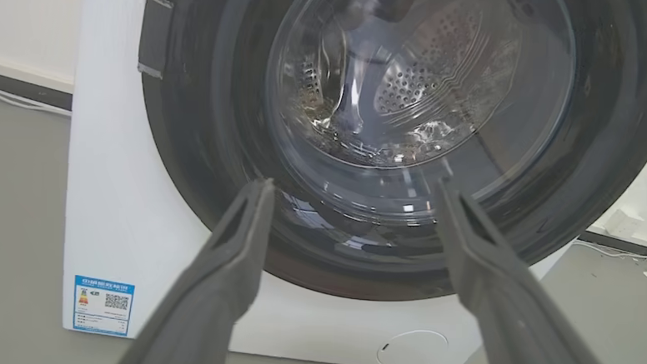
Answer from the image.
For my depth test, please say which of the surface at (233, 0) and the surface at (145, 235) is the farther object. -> The surface at (145, 235)
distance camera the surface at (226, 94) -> 36 cm
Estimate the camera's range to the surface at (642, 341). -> 96 cm
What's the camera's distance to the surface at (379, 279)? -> 48 cm
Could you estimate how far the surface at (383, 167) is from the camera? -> 46 cm
